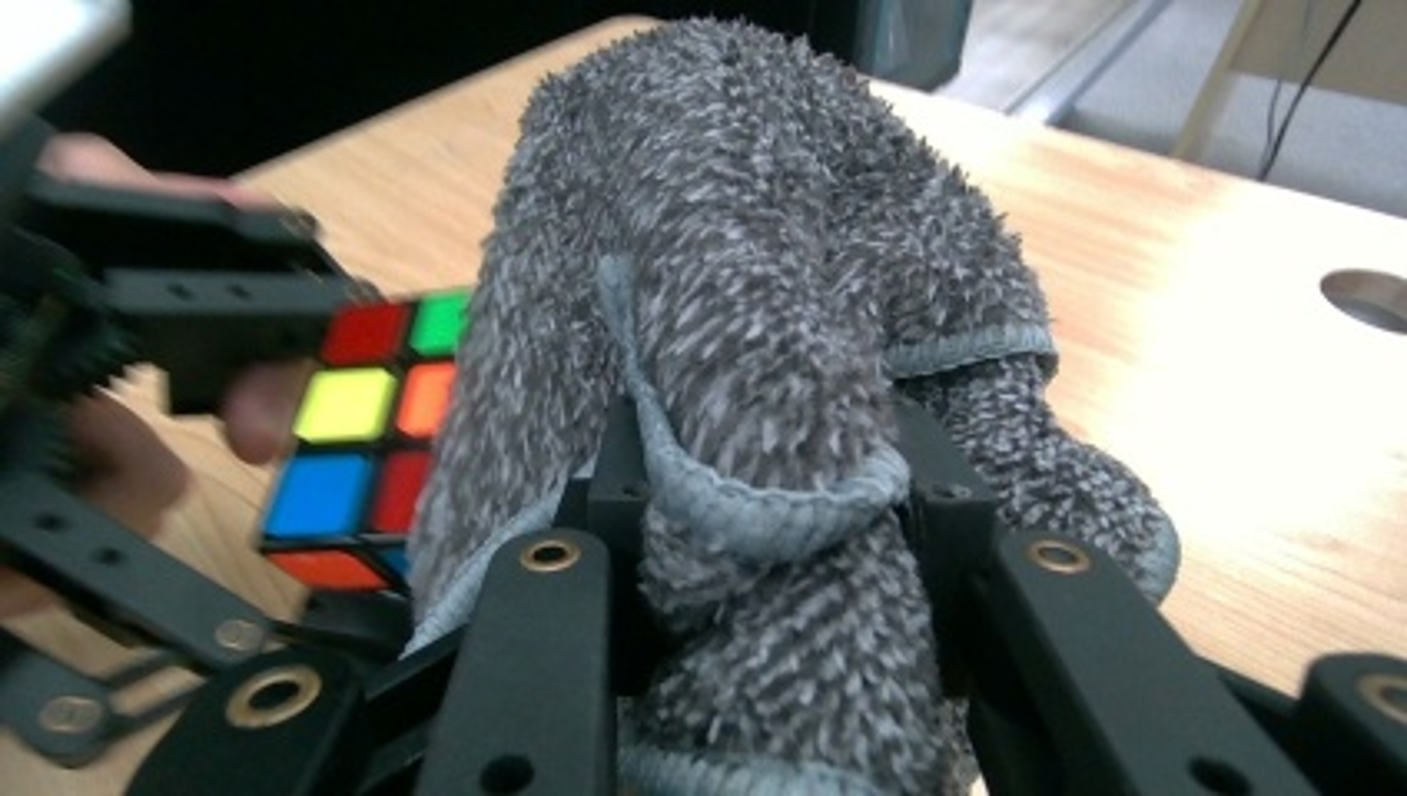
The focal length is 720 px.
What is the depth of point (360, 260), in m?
0.374
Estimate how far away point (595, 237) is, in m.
0.096
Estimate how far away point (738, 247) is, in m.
0.082
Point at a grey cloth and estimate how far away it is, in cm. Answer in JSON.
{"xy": [748, 333], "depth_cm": 7.4}
